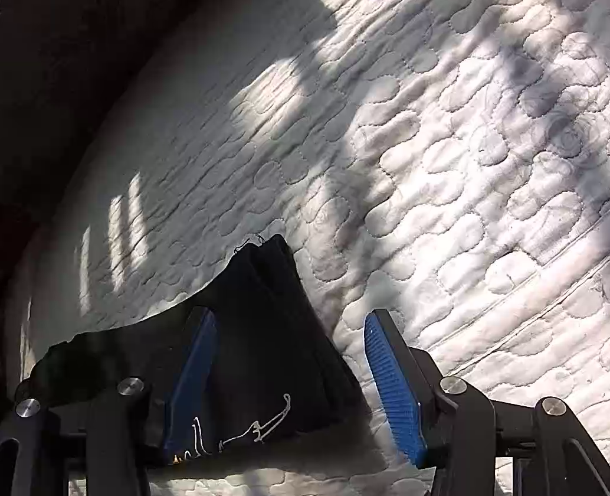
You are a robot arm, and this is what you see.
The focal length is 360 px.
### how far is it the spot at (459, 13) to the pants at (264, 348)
~21.5 cm

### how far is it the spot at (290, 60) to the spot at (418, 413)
~23.3 cm

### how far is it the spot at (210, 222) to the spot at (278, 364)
~11.7 cm

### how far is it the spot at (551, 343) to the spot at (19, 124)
~61.5 cm

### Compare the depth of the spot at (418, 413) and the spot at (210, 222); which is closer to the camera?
The spot at (418, 413)

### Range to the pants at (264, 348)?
~18.9 cm

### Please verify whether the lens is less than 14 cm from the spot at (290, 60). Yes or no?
No

